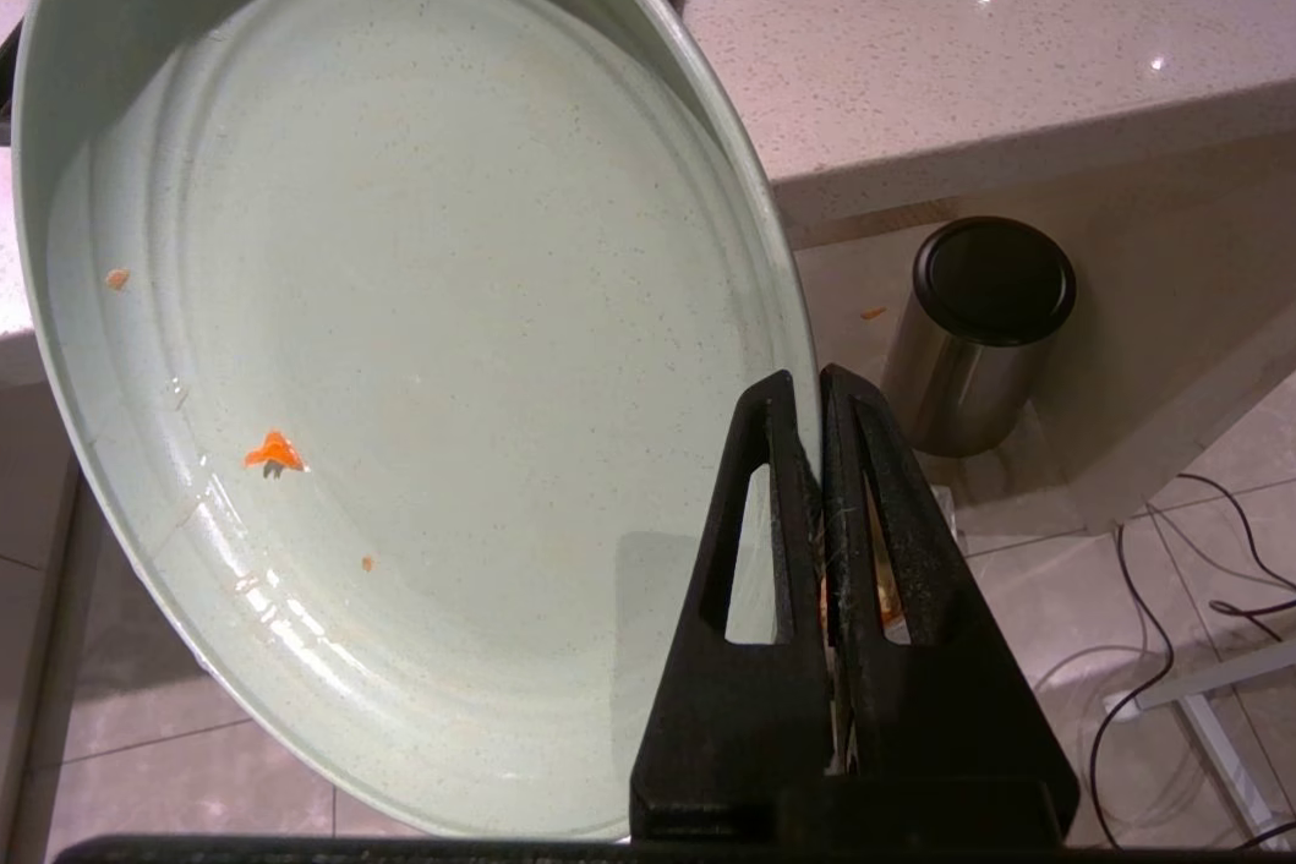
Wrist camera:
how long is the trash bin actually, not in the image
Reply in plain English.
I'd say 36.6 centimetres.
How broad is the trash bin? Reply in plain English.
Somewhere near 19.1 centimetres.
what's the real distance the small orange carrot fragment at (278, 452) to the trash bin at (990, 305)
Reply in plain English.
About 92.7 centimetres.
